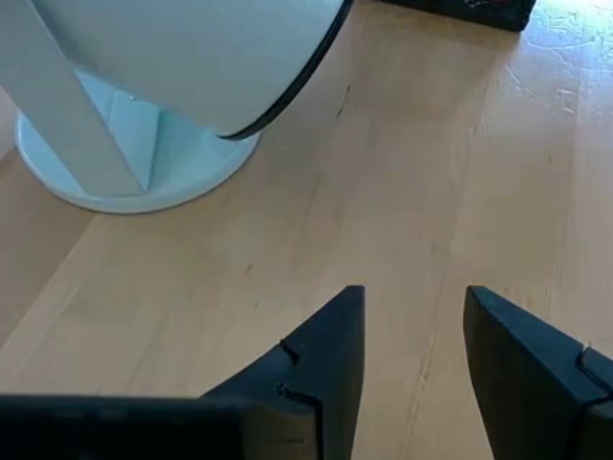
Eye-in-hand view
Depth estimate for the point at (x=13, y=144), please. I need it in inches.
~8.6 inches.
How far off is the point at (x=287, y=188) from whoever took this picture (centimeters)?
~20.4 centimeters.
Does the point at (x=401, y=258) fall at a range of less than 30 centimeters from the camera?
Yes.
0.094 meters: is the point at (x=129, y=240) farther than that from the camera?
Yes.
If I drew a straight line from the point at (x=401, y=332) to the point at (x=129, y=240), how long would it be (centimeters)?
~11.2 centimeters.
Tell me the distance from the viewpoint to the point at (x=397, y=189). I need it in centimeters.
~20.3 centimeters.
